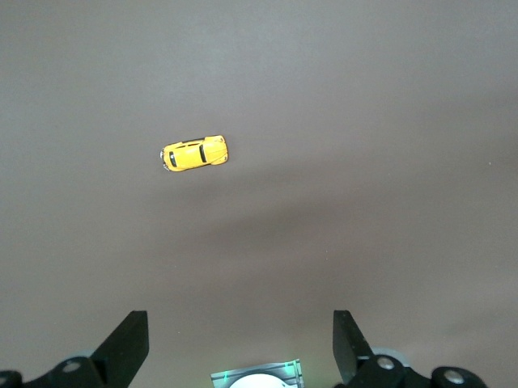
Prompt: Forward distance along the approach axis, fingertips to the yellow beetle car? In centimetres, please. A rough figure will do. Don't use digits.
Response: Thirty-five centimetres.

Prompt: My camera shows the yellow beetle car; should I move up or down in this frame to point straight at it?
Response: Up.

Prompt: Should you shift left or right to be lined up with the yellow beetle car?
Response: Left.

